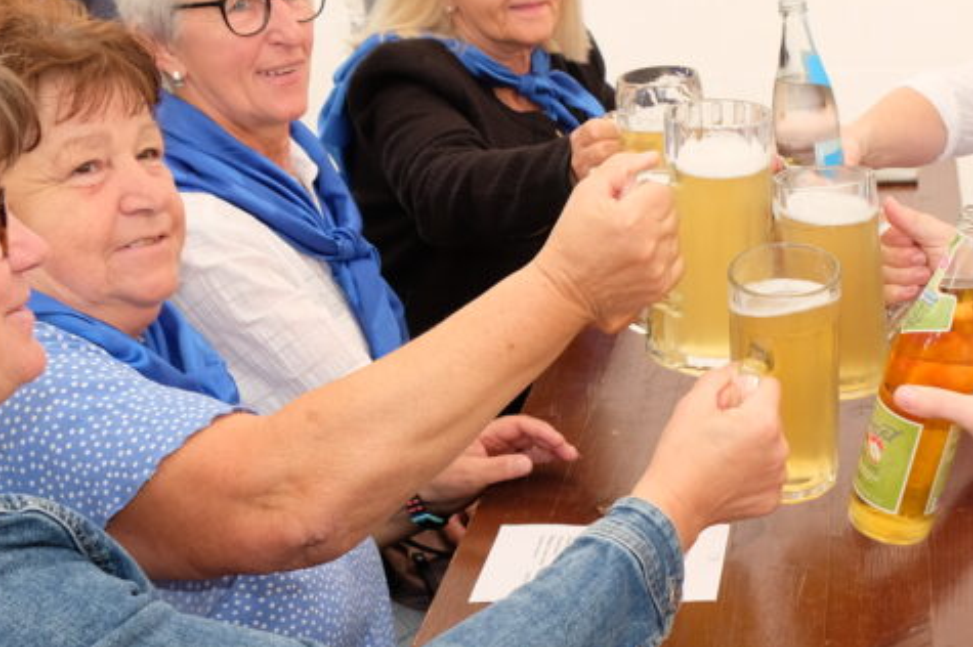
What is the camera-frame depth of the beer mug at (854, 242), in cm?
144.4
